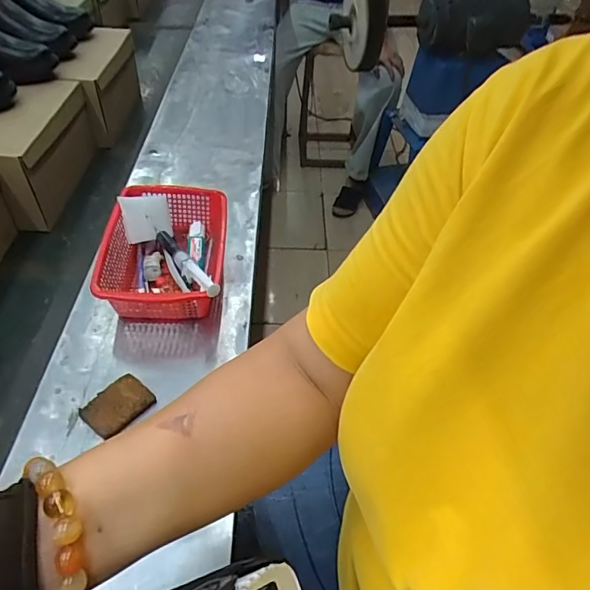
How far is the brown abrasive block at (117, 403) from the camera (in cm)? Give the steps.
Endpoints: (90, 428), (144, 384)
Real size ≈ 7.5 cm
Size in the image = sqrt((144 - 90)^2 + (428 - 384)^2) = 70 px
Focal length ≈ 470 px
Depth = focal length * real size / size in the image = 470 * 7.5 / 70 = 50.4 cm
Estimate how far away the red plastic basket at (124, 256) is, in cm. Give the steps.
Endpoints: (97, 253), (225, 253)
Real size ≈ 17.5 cm
Size in the image = 225 - 97 = 128 px
Depth = focal length * real size / size in the image = 470 * 17.5 / 128 = 64.3 cm
